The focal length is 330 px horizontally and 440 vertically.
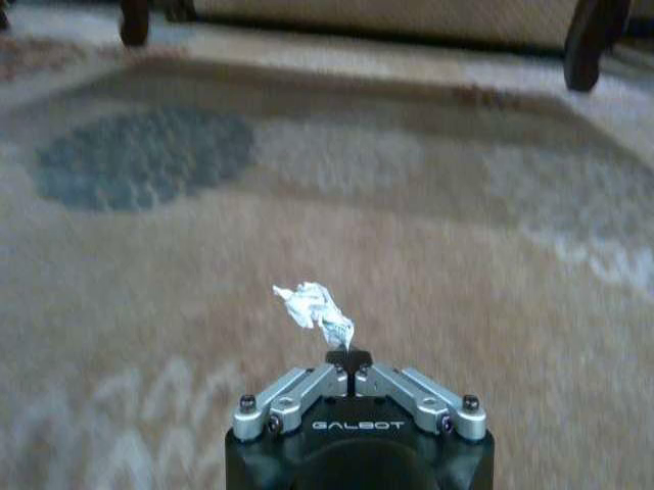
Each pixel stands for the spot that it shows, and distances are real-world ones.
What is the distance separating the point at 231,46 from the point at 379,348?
121.5 cm

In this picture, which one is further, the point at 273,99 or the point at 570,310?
the point at 273,99

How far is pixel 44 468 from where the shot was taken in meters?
0.222

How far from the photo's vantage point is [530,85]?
1052mm

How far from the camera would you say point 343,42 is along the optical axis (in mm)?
1407

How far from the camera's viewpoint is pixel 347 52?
50.23 inches

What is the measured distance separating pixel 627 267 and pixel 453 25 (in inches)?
47.89

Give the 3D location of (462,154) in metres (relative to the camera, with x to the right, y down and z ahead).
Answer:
(0.253, -0.140, 0.634)

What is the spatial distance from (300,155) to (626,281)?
478 mm

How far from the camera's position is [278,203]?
47.4cm

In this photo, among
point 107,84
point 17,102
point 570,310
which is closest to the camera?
point 570,310

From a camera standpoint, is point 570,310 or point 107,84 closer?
point 570,310

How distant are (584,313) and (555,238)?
12.1cm

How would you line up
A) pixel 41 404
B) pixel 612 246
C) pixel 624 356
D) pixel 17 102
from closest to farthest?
pixel 41 404 → pixel 624 356 → pixel 612 246 → pixel 17 102

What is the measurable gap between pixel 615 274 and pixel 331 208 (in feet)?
1.170

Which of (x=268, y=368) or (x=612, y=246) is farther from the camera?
(x=612, y=246)

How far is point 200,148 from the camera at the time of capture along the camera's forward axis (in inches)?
23.58

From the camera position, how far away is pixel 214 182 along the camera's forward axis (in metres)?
0.511

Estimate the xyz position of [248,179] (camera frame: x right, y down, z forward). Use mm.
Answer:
(-128, -86, 523)

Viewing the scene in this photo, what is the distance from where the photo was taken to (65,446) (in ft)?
0.759

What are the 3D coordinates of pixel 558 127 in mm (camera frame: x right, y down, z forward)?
(541, -223, 780)

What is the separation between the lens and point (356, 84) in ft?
3.114

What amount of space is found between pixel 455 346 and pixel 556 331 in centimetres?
11.1
